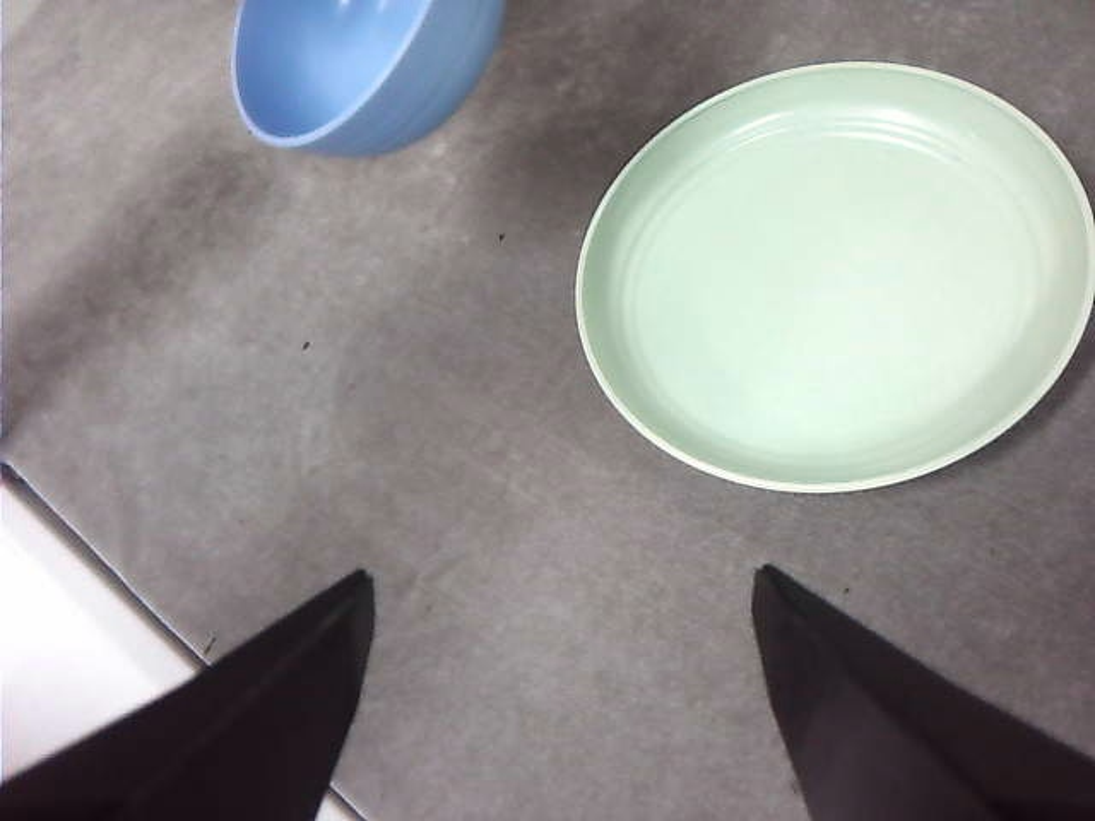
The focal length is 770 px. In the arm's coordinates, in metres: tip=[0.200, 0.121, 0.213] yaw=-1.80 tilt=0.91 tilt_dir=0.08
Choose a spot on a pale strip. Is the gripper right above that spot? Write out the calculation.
Pale strip: pixel (67, 631)
Going straight down, the gripper lands at: (747, 716)
Offset right in the image ~ -0.340 m
Offset up in the image ~ 0.049 m
Image right, in the arm's axes = (cos(yaw), sin(yaw)) = (cos(-1.80), sin(-1.80)) = (-0.227, -0.974)
Image up, in the arm's axes = (-sin(yaw), cos(yaw)) = (0.974, -0.227)
Move = offset right * image right + offset up * image up = -0.340 * (-0.227, -0.974) + 0.049 * (0.974, -0.227) = (0.125, 0.320) m
Target = tip + move = (0.200, 0.121) + (0.125, 0.320) = (0.325, 0.441) m
Length of the move = sqrt(0.125**2 + 0.320**2) = 0.344 m
Lined up (within 0.02 m)? 0.344 >= 0.02, so no
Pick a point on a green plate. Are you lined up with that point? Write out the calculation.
Green plate: pixel (840, 276)
Going straight down, the gripper lands at: (747, 716)
Offset right in the image ~ 0.060 m
Offset up in the image ~ 0.176 m
Image right, in the arm's axes = (cos(yaw), sin(yaw)) = (cos(-1.80), sin(-1.80)) = (-0.227, -0.974)
Image up, in the arm's axes = (-sin(yaw), cos(yaw)) = (0.974, -0.227)
Move = offset right * image right + offset up * image up = 0.060 * (-0.227, -0.974) + 0.176 * (0.974, -0.227) = (0.158, -0.098) m
Target = tip + move = (0.200, 0.121) + (0.158, -0.098) = (0.358, 0.023) m
Length of the move = sqrt(0.158**2 + (-0.098)**2) = 0.186 m
Lined up (within 0.02 m)? 0.186 >= 0.02, so no
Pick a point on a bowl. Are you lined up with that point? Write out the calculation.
Bowl: pixel (358, 67)
Going straight down, the gripper lands at: (747, 716)
Offset right in the image ~ -0.133 m
Offset up in the image ~ 0.273 m
Image right, in the arm's axes = (cos(yaw), sin(yaw)) = (cos(-1.80), sin(-1.80)) = (-0.227, -0.974)
Image up, in the arm's axes = (-sin(yaw), cos(yaw)) = (0.974, -0.227)
Move = offset right * image right + offset up * image up = -0.133 * (-0.227, -0.974) + 0.273 * (0.974, -0.227) = (0.296, 0.068) m
Target = tip + move = (0.200, 0.121) + (0.296, 0.068) = (0.496, 0.189) m
Length of the move = sqrt(0.296**2 + 0.068**2) = 0.304 m
Lined up (within 0.02 m)? 0.304 >= 0.02, so no
